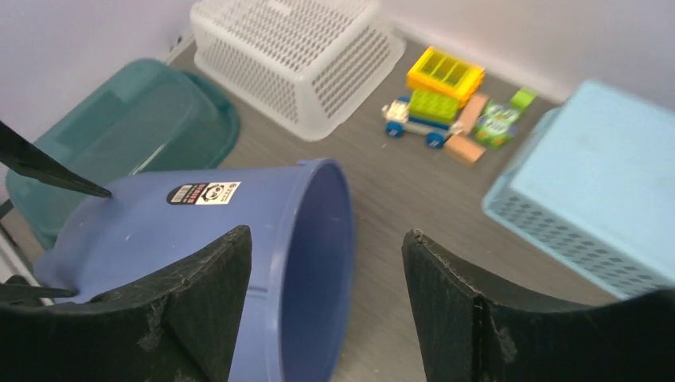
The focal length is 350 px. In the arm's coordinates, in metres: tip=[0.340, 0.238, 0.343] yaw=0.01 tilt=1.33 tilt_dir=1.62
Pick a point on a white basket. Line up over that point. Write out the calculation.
White basket: pixel (301, 55)
Going straight down, the gripper lands at: (367, 318)
Offset right in the picture ≈ -0.073 m
Offset up in the picture ≈ 0.354 m
Picture right, in the arm's axes = (cos(yaw), sin(yaw)) = (cos(0.01), sin(0.01)) = (1.000, 0.010)
Picture up, in the arm's axes = (-sin(yaw), cos(yaw)) = (-0.010, 1.000)
Move = offset right × picture right + offset up × picture up = -0.073 × (1.000, 0.010) + 0.354 × (-0.010, 1.000) = (-0.077, 0.353) m
Target = tip + move = (0.340, 0.238) + (-0.077, 0.353) = (0.263, 0.591) m
Distance to move = √((-0.077)² + 0.353²) = 0.361 m
Lined up before the move (within 0.02 m)? 0.361 ≥ 0.02, so no
